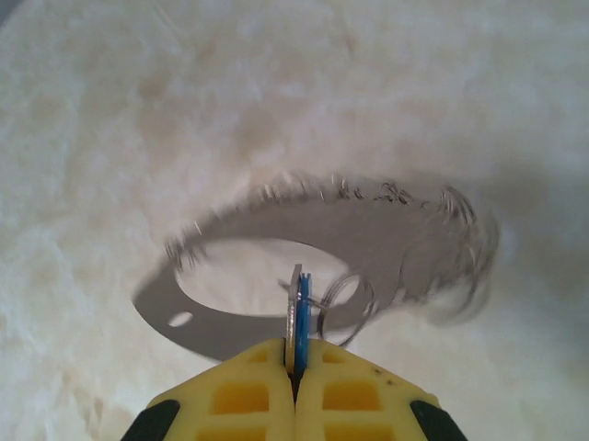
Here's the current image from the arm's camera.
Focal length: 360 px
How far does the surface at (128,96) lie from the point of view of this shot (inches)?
13.4 inches
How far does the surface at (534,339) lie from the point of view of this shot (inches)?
6.6 inches
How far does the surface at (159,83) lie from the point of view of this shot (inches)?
13.0 inches
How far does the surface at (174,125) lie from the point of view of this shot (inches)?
12.0 inches
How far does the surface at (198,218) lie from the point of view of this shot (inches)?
10.3 inches
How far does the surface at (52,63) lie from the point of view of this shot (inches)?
16.2 inches
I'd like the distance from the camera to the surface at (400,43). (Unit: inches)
10.0 inches
